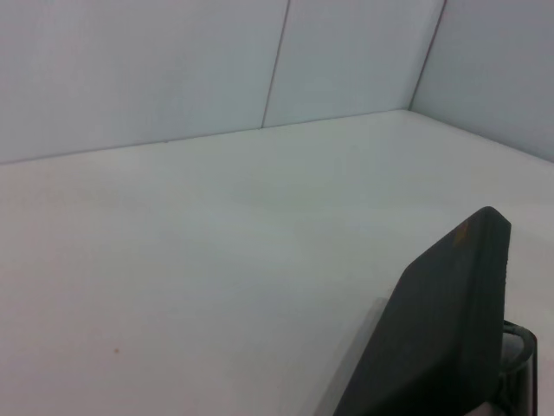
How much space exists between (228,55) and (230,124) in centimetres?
7.4

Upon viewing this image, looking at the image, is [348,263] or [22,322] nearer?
[22,322]

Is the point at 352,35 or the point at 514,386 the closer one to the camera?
the point at 514,386

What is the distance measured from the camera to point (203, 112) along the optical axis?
50.8cm

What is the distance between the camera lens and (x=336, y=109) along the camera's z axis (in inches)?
27.60

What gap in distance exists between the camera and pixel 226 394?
23.1 centimetres

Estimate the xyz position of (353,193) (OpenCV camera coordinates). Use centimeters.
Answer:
(7.6, -1.6, 48.6)

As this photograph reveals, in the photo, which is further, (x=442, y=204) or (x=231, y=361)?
(x=442, y=204)

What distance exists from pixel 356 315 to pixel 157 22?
0.905ft

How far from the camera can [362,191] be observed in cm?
49.5

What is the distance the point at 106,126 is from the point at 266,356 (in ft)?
0.836

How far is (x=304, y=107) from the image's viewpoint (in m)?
0.638

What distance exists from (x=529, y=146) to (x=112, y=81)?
63.3 centimetres

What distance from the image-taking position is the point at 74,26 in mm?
368

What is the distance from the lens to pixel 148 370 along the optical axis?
0.768 ft

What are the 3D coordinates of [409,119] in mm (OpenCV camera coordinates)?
(214, -142, 820)

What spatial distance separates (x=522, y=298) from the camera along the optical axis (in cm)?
37.4

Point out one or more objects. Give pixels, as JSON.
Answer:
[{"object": "lid", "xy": [437, 333]}]
